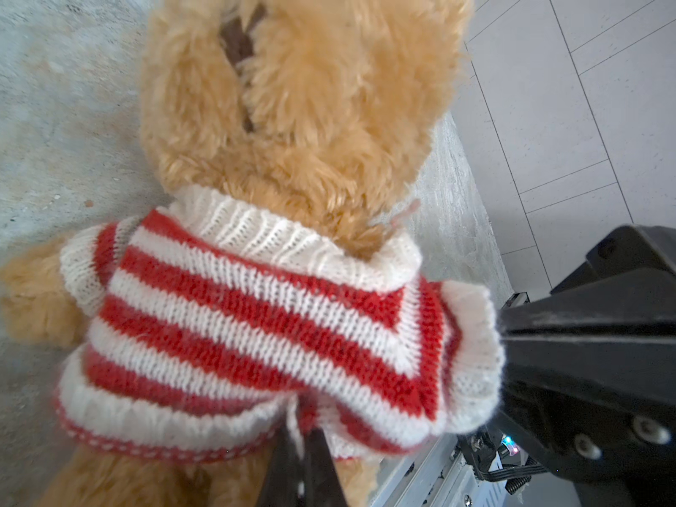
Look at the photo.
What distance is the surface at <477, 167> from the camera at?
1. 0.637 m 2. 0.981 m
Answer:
1
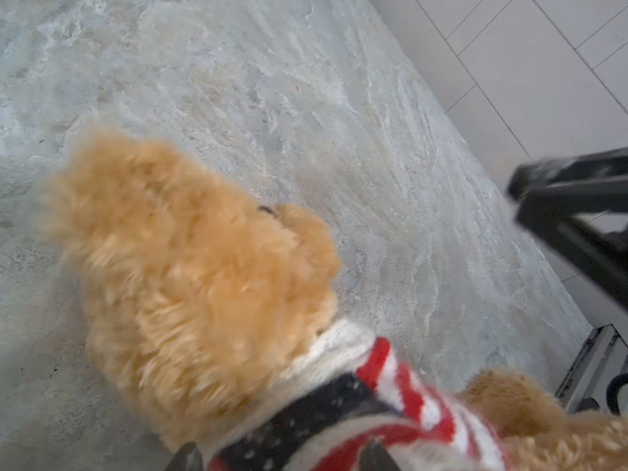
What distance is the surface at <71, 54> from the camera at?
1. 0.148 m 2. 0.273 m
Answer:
2
